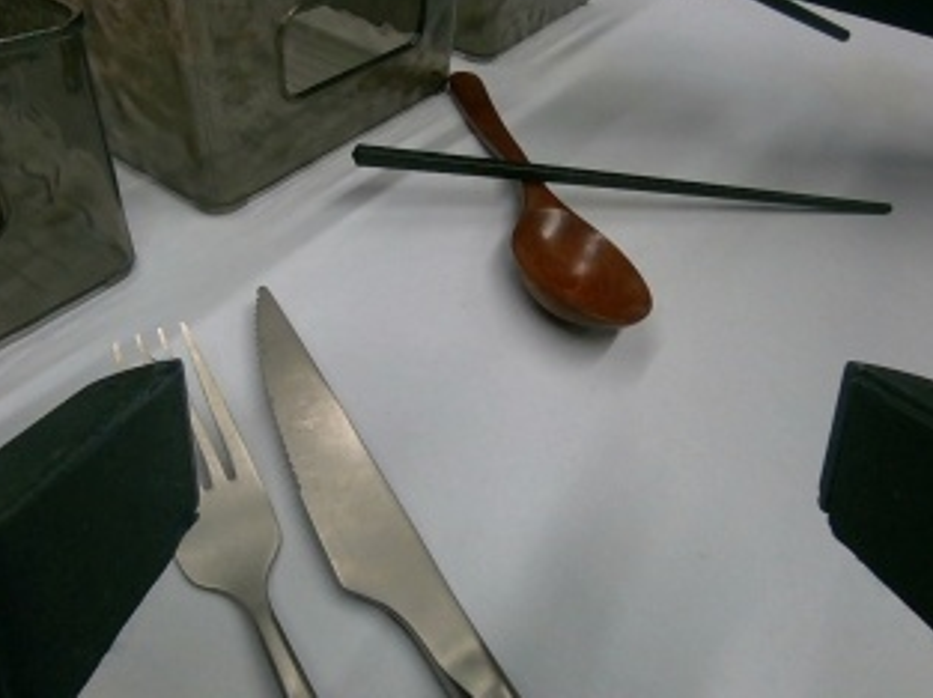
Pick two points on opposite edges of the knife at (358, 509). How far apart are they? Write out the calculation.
Physical span ≈ 2.0 cm
Edges: (320, 533), (391, 490)
Span in the image = √((391 - 320)² + (533 - 490)²) = 83 px
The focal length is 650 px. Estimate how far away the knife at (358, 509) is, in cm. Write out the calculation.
Depth = focal length × physical span / span in the image = 650 × 2.0 / 83 = 15.7 cm
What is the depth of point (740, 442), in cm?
19.0
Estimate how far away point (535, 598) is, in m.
0.151
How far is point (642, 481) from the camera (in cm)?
17.6
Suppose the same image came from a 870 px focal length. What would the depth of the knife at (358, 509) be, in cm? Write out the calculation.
Depth = focal length × physical span / span in the image = 870 × 2.0 / 83 = 21.0 cm
